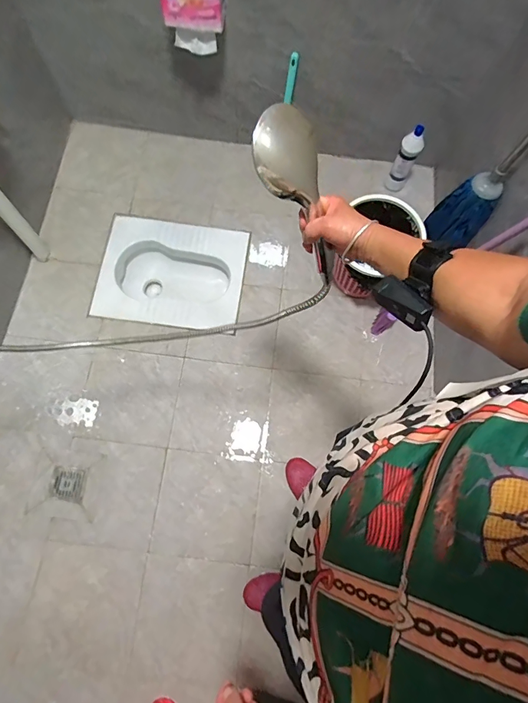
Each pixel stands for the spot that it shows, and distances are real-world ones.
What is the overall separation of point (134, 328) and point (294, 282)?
59.8 centimetres

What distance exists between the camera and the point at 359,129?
141.0 cm

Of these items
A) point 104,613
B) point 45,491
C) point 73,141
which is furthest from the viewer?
point 73,141

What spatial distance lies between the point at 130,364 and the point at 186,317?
258 millimetres

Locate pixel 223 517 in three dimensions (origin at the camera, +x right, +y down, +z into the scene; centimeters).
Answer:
(-12.6, 51.4, 122.3)

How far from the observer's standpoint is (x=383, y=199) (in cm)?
122.0

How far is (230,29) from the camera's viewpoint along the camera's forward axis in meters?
1.12

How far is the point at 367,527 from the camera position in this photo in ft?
0.92

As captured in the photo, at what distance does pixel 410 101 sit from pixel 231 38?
60.3 cm

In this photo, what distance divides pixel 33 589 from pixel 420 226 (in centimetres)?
157.1

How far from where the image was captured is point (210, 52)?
1159 mm

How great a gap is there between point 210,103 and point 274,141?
3.668ft

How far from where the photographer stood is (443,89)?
1271 mm

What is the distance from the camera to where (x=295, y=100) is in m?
1.34

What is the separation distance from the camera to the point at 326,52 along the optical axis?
1.17 m

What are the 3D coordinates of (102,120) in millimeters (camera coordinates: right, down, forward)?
(-598, -855, 1465)

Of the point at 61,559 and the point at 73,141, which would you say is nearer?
the point at 61,559

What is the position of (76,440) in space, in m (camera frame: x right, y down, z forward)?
(-0.607, 0.287, 1.281)

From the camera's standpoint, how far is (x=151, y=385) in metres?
1.34

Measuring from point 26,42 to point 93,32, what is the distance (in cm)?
21.0

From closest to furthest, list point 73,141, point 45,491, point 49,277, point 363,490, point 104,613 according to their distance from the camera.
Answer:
point 363,490 < point 104,613 < point 45,491 < point 49,277 < point 73,141

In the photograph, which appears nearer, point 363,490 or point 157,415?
point 363,490
